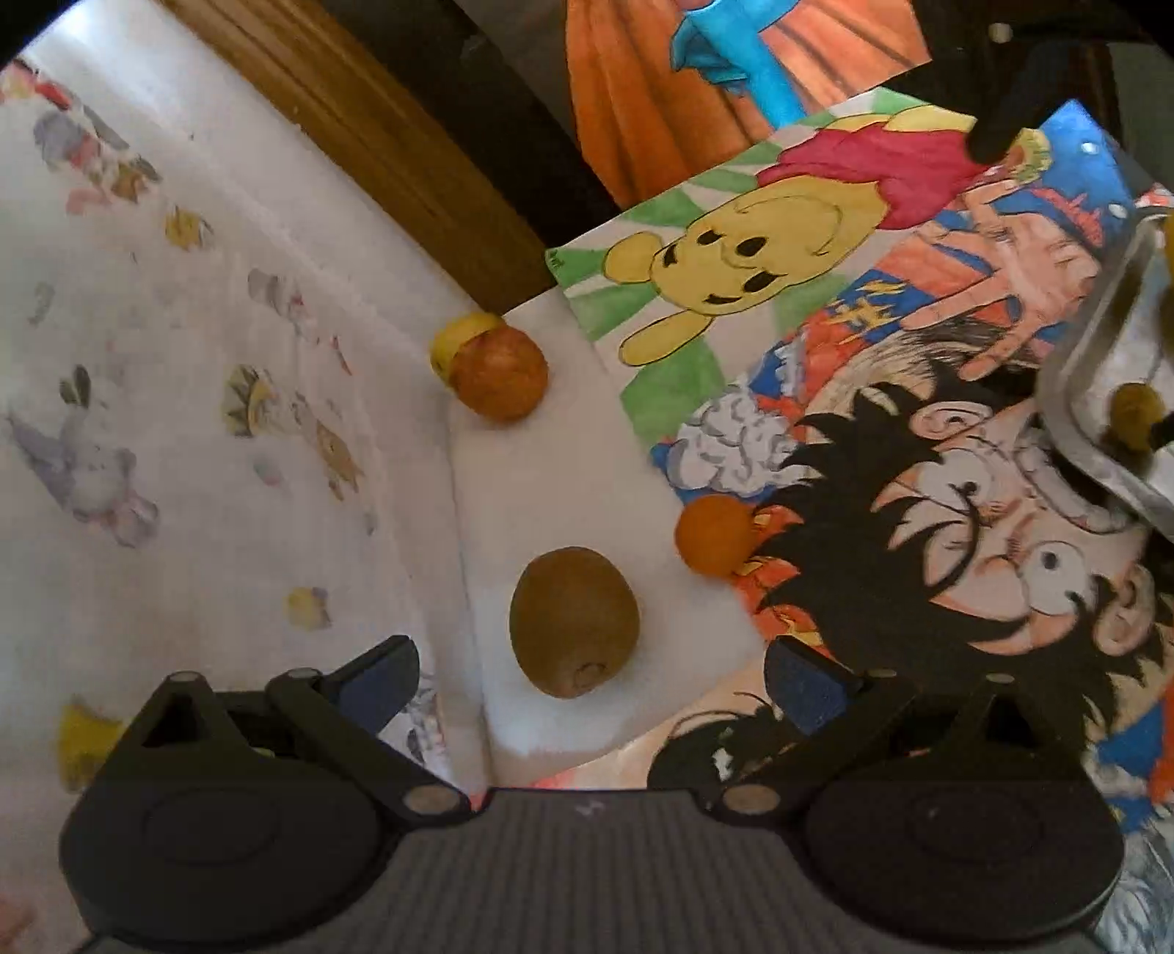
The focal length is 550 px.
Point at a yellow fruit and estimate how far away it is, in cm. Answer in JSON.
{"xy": [460, 336], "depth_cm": 37.6}
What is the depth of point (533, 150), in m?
0.526
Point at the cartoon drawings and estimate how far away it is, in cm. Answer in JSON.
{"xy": [919, 515], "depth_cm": 17.6}
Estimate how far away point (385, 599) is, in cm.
20.3
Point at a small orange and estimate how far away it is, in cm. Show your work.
Pixel: (713, 533)
Opposite edges: (692, 570), (738, 500)
Size in the image = √((738 - 692)² + (570 - 500)²) = 84 px
Real size ≈ 3.3 cm
Depth = focal length × real size / size in the image = 550 × 3.3 / 84 = 21.6 cm
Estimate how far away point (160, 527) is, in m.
0.135
